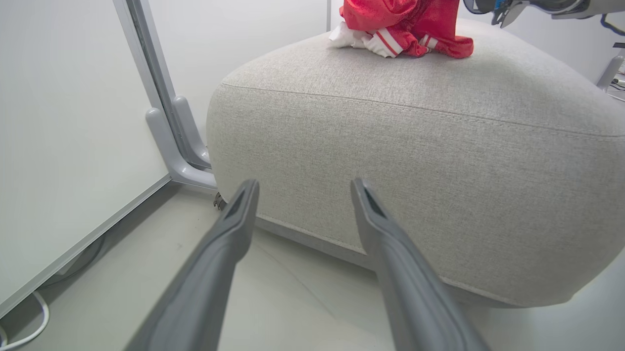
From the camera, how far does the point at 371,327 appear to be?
0.398 metres

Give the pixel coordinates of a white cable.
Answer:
[46,317]

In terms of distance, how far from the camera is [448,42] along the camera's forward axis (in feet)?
0.970

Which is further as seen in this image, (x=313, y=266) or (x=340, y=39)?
(x=313, y=266)

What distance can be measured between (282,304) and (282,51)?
1.441 ft

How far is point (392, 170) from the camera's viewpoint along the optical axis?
26.9 cm

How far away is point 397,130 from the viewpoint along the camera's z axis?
0.256m

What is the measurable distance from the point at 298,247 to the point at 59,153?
0.458 m

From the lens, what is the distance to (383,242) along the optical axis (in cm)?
7.1

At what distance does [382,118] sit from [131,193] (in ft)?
1.803

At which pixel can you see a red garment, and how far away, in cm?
[400, 21], 28.5 cm

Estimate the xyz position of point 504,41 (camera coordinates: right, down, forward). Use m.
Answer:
(0.301, -0.210, 0.361)

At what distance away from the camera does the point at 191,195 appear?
0.662 m

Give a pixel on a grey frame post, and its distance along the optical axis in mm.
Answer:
(171, 119), 584 mm

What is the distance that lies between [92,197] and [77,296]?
7.40 inches

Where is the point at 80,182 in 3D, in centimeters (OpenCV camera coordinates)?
(-42.0, 1.3, 42.3)

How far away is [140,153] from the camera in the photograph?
52.4 centimetres

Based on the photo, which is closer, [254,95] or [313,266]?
[254,95]

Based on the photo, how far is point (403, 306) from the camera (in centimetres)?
5.7

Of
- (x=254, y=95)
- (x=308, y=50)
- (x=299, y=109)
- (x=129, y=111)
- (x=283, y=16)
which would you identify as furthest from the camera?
(x=283, y=16)
